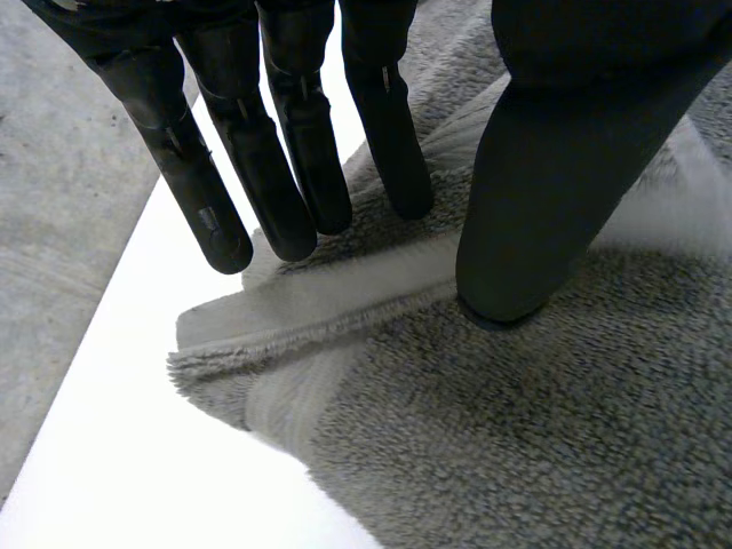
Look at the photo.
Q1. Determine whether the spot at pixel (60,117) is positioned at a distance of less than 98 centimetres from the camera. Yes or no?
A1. Yes.

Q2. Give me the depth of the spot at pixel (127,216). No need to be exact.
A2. 57 centimetres.

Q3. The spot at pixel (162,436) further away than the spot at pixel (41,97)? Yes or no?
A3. No.

